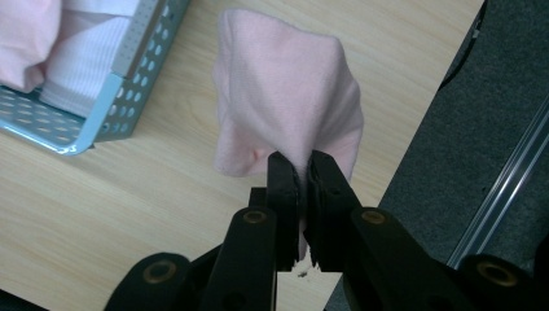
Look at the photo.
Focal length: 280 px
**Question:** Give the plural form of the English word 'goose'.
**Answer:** The plural of 'goose' is 'geese'.

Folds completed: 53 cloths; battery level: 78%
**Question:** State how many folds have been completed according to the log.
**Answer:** The log says 53 cloths have been folded.

**Question:** Estimate the camera's range to the surface at (149, 279). (in centimetres)
**Answer:** around 5.4 centimeters

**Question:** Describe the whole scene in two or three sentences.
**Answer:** A black gripper holds a light pink cloth above a pale wood-grain surface. At the upper left is a blue plastic basket with holes in its sides, holding more folded fabric in pink and white. Dark grey flooring is visible on the right, with a shiny metallic strip running along it.

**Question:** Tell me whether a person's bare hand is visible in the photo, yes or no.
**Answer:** No, none is visible.

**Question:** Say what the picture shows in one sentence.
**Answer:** A black robotic gripper is pinching a pale pink cloth over a light wooden surface, near a blue basket of fabric.

